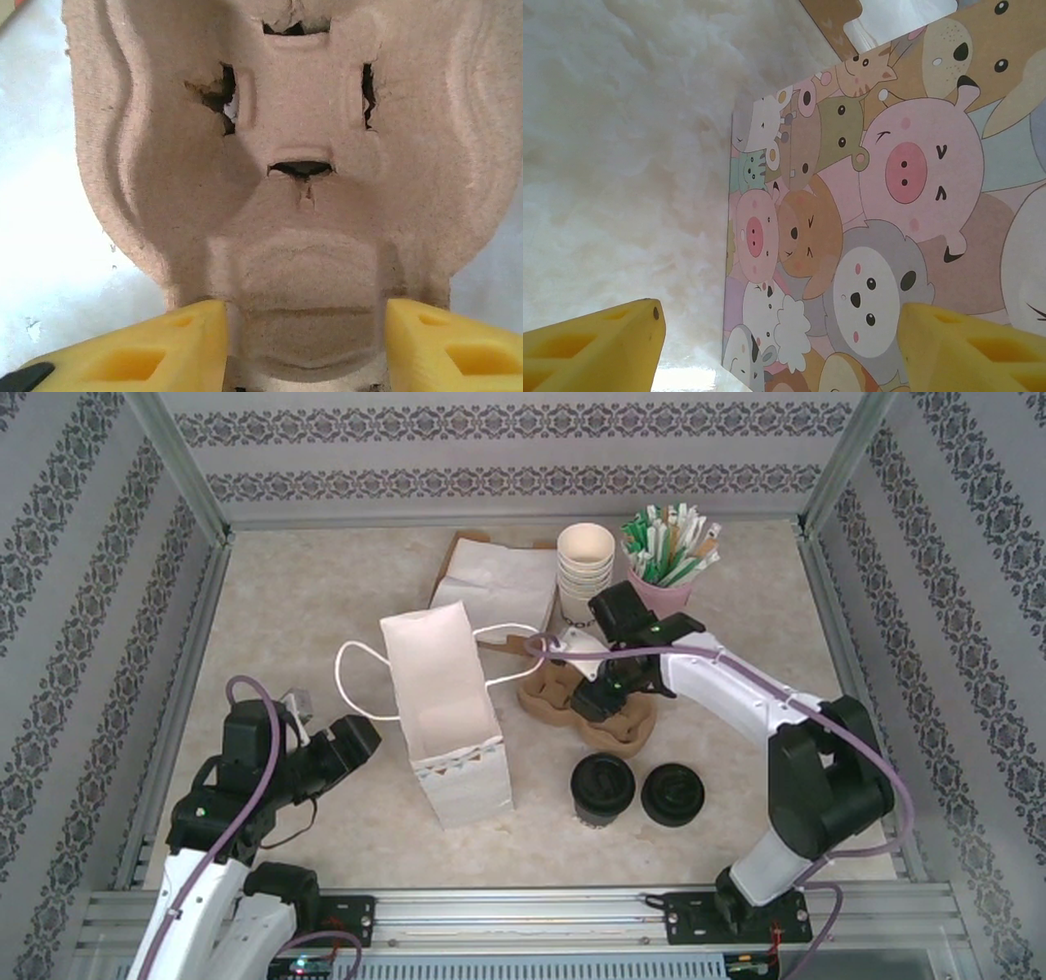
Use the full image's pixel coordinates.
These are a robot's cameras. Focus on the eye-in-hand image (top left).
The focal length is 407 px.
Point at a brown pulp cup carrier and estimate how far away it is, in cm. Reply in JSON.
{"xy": [285, 121], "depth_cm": 12.9}
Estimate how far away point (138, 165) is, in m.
0.094
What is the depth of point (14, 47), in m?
0.167
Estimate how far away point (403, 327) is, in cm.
7.8
